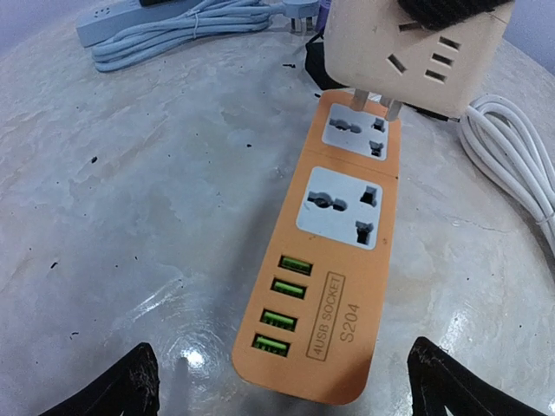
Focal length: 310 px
If the two objects were slid sideways until they lined up along the camera's line of sight, which would be blocked from view, the grey-blue power strip near (97,26) or the orange USB power strip near (305,342)?
[A] the grey-blue power strip
[B] the orange USB power strip
[A] the grey-blue power strip
Starting at the orange USB power strip near (305,342) in the picture, which direction, right or left, leads horizontally to the grey-blue power strip near (97,26)?
[A] left
[B] right
[A] left
Reading this image like a line of English text, which would you reach first, the orange USB power strip near (305,342) or the grey-blue power strip near (97,26)?
[A] the grey-blue power strip
[B] the orange USB power strip
[A] the grey-blue power strip
